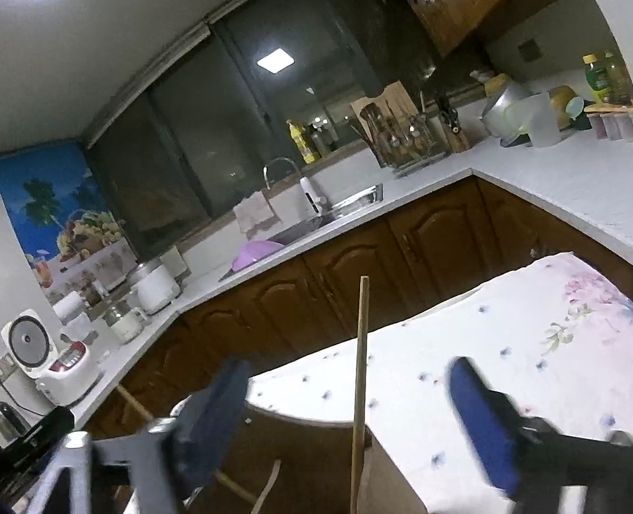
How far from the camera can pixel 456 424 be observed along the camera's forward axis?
27.9 cm

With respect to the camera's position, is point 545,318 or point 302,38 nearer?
point 545,318

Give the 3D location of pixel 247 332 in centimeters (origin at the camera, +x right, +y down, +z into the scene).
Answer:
(-31.9, 34.0, 143.7)

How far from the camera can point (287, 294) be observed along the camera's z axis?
1.329 meters

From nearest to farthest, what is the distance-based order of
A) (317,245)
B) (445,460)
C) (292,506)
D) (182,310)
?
(292,506), (445,460), (317,245), (182,310)

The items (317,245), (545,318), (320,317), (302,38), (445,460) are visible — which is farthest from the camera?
(302,38)

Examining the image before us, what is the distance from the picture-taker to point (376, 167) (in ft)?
5.224

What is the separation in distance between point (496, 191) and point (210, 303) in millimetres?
1235

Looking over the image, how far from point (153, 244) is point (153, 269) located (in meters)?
0.620

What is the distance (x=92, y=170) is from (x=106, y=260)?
0.760 m

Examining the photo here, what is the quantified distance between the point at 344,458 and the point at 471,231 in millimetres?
1088

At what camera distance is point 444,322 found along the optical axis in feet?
1.404

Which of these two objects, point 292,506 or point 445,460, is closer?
point 292,506

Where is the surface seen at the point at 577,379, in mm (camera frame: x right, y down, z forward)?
(252, 118, 225)

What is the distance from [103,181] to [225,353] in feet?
5.587

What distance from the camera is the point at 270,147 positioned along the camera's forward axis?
184.7cm

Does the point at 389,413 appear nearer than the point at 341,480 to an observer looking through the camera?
No

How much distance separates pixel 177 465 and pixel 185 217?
7.366ft

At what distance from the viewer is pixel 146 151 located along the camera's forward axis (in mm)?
2011

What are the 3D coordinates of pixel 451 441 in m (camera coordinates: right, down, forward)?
(0.129, 0.182, 0.264)

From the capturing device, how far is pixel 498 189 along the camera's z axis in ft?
2.704

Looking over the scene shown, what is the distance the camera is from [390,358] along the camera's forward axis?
433 mm

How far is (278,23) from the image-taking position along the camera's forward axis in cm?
158.7
